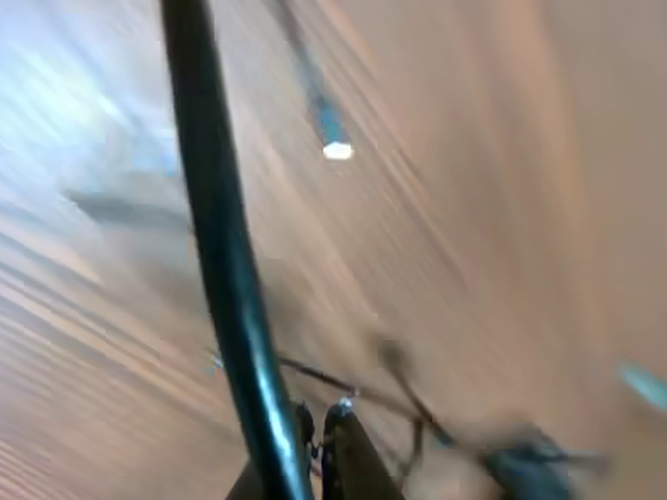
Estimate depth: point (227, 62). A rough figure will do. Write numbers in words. forty centimetres
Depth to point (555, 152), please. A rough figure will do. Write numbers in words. seventy centimetres
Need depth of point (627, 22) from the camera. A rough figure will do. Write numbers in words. fifty-seven centimetres
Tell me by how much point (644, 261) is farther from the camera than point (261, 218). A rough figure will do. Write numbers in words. thirty-five centimetres
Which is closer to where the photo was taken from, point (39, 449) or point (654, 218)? point (39, 449)
